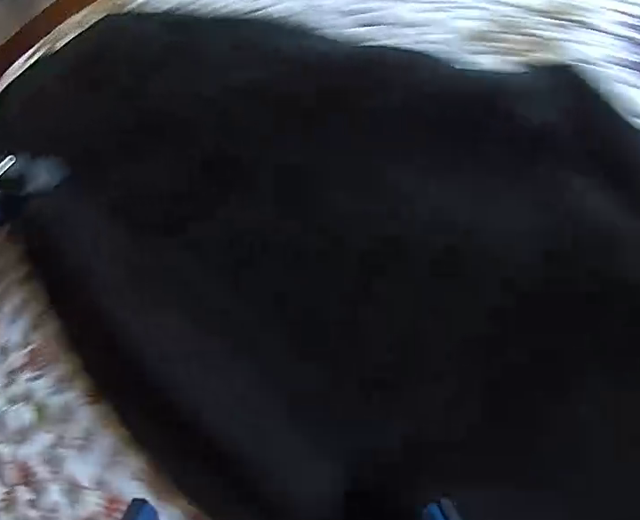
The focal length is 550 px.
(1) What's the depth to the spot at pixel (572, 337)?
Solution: Close to 15.8 centimeters.
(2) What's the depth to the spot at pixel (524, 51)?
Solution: Close to 26.0 centimeters.
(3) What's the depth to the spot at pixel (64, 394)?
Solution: Close to 21.8 centimeters.
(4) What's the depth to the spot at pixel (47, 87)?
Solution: Close to 28.5 centimeters.
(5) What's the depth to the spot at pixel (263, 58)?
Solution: Close to 23.0 centimeters.
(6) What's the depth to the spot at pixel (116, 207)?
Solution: Close to 24.1 centimeters.
